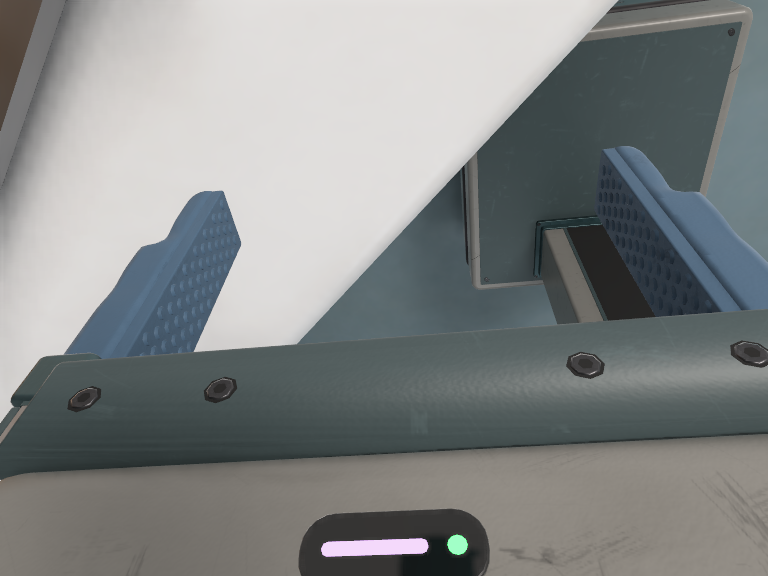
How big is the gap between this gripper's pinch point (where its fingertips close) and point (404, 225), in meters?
0.14

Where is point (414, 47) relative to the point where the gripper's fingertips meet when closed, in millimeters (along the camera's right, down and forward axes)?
(6, -80, 74)

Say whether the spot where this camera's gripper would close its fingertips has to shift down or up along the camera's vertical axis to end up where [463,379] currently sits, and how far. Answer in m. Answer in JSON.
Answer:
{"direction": "down", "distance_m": 0.039}

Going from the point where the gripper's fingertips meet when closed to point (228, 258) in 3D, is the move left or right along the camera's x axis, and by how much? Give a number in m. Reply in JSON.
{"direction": "left", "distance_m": 0.054}

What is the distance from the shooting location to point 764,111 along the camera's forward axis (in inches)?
43.77

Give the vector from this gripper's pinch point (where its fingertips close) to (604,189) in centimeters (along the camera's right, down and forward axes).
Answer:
(5.5, -0.1, -1.2)

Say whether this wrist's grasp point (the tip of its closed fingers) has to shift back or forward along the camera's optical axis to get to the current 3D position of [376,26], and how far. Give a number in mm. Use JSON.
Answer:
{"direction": "forward", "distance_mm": 69}

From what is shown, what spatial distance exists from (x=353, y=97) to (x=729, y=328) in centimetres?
21.1

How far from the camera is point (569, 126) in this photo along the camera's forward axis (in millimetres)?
894

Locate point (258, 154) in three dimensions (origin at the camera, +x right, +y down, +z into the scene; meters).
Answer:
(-0.064, -0.068, 0.269)

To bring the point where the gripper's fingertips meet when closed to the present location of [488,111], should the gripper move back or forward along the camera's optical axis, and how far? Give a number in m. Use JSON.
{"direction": "forward", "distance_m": 0.090}

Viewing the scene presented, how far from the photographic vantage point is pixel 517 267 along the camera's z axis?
107.4 centimetres

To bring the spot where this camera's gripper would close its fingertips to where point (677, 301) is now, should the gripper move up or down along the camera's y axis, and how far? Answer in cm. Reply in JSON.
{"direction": "down", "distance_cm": 3.0}

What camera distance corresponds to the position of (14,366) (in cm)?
37.3

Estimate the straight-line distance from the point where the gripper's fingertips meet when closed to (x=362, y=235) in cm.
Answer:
13.6

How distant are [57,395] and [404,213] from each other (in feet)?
0.74

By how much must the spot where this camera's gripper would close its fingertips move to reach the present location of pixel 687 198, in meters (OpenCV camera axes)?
(0.062, 0.006, -0.040)

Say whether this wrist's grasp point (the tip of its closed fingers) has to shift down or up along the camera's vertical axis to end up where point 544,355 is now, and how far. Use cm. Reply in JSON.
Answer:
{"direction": "down", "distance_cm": 3.6}

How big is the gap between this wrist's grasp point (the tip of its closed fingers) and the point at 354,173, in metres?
0.12

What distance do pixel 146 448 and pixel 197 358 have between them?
1.6 cm
